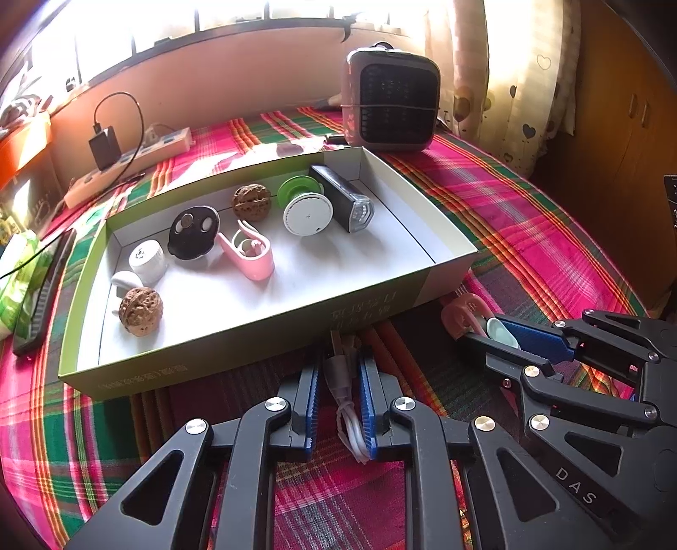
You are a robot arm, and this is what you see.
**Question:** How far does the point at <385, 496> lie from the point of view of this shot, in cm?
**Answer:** I'd say 8.6 centimetres.

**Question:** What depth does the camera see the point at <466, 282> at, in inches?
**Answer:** Looks like 6.4 inches.

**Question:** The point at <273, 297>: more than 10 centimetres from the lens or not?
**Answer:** Yes

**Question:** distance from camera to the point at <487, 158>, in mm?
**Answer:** The point at <487, 158> sits about 322 millimetres away.

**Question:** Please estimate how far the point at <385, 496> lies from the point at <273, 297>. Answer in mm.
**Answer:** Looks like 120 millimetres.

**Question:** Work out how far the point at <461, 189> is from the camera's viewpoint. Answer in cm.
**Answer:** About 24.2 centimetres.

